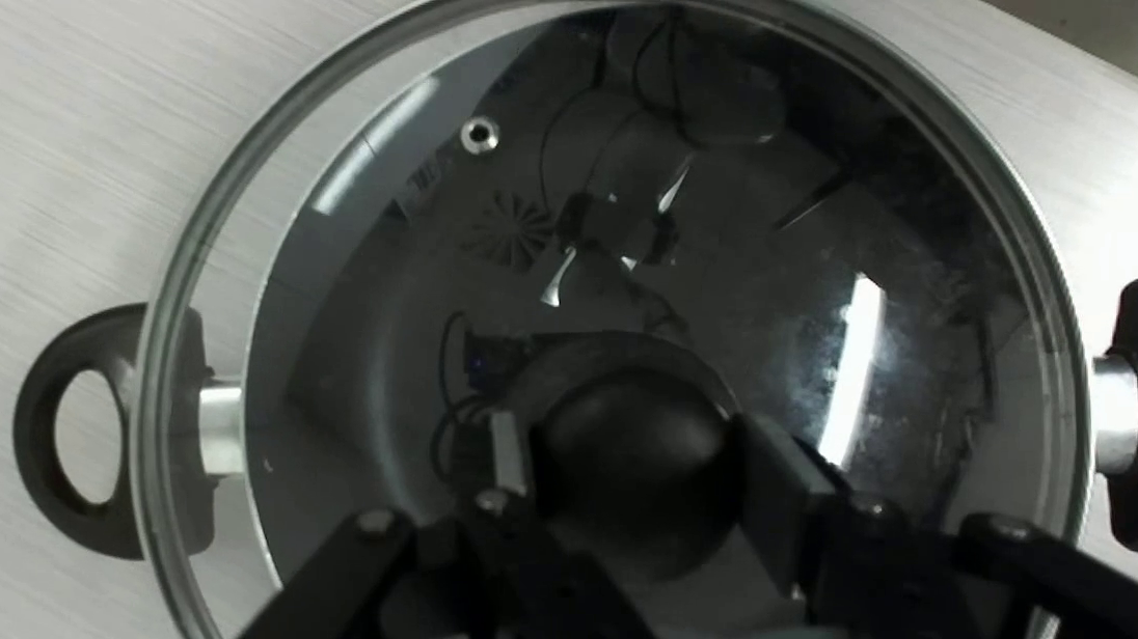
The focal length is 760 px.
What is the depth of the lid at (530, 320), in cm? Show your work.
True span ~ 24.8 cm
Edges: (145, 341), (1063, 293)
Span in the image = sqrt((1063 - 145)**2 + (341 - 293)**2) = 919 px
Distance from the camera = focal length * true span / span in the image = 760 * 24.8 / 919 = 20.5 cm
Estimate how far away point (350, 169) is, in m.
0.209
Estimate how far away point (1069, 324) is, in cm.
20.3
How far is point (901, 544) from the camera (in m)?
0.115
